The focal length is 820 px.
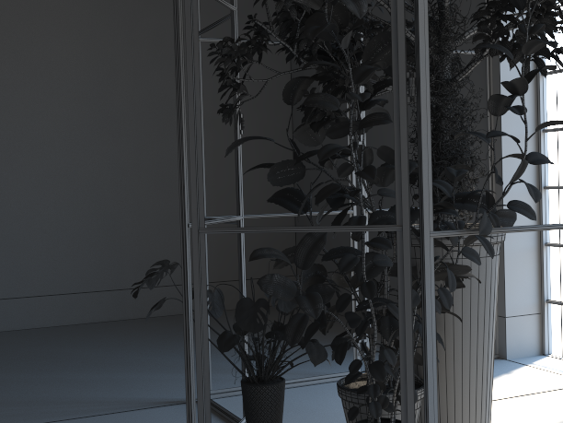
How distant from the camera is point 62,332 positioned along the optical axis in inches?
305

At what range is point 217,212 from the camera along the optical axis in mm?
8793

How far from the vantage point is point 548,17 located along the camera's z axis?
3.40m

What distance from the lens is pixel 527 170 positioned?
608 cm

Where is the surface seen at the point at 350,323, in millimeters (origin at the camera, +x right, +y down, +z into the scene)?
(277, 445, 3265)

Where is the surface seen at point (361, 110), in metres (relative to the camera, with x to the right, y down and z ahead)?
(0.40, -0.50, 4.02)

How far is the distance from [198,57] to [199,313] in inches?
38.2

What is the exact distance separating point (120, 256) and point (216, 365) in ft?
8.63

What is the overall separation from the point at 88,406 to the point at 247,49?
2.55 metres

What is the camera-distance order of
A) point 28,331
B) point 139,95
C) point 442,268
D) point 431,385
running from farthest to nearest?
point 139,95
point 28,331
point 442,268
point 431,385

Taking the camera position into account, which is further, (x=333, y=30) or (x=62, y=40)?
(x=62, y=40)

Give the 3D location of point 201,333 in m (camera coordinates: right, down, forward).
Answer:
(-0.30, 0.46, 3.12)

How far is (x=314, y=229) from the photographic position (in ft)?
9.79

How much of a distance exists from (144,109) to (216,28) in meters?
1.20

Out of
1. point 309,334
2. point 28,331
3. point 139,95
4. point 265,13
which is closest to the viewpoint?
point 309,334

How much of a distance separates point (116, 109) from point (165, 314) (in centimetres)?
219

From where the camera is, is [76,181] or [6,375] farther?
[76,181]

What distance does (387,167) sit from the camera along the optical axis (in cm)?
366

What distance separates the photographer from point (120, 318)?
8.37 metres

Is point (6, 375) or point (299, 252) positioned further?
point (6, 375)

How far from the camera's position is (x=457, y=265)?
3252 mm

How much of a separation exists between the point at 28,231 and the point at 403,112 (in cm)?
589

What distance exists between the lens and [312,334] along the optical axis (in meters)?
3.34
